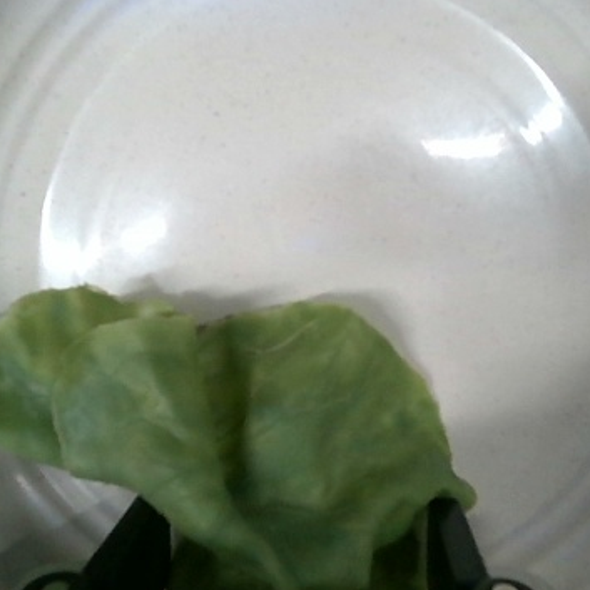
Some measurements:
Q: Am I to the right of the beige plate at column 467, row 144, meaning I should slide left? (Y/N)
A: N
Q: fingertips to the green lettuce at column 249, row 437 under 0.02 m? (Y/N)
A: N
